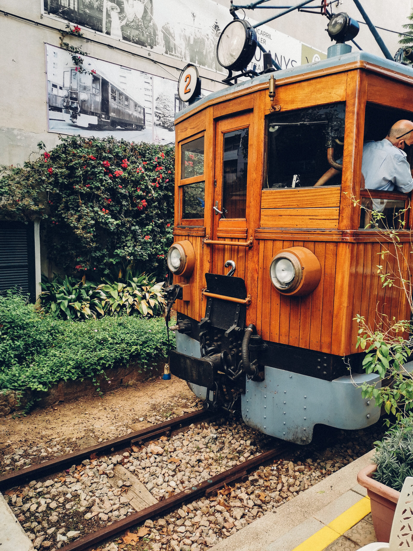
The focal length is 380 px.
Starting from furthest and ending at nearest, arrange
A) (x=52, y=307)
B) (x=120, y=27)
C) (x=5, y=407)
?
(x=120, y=27)
(x=52, y=307)
(x=5, y=407)

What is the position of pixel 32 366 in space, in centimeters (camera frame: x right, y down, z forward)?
(-220, 115, 483)

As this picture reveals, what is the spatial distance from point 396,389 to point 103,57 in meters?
8.45

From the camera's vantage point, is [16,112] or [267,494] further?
[16,112]

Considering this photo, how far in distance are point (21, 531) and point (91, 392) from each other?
254cm

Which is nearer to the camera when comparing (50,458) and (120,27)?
(50,458)

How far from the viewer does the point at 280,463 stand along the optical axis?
3643 mm

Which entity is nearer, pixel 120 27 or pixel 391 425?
pixel 391 425

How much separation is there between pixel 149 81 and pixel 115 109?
4.15 ft

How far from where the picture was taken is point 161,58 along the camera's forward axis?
920 centimetres

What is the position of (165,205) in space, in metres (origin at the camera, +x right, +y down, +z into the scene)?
(-0.90, -1.53, 8.41)

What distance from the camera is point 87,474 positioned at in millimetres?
3420

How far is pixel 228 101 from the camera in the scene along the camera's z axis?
11.7 feet

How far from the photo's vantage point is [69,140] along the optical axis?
7410 millimetres

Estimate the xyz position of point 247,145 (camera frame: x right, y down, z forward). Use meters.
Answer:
(0.38, -1.20, 3.52)

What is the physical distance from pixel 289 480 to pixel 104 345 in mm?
3087

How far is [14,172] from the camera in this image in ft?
22.7

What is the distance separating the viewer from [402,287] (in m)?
3.34

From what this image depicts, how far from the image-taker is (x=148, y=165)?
26.7 feet

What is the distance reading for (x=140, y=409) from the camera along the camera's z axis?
4.77 m

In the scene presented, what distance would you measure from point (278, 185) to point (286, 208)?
9.9 inches

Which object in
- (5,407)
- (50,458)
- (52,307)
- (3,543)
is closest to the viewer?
(3,543)

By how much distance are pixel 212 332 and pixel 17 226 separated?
16.9 feet
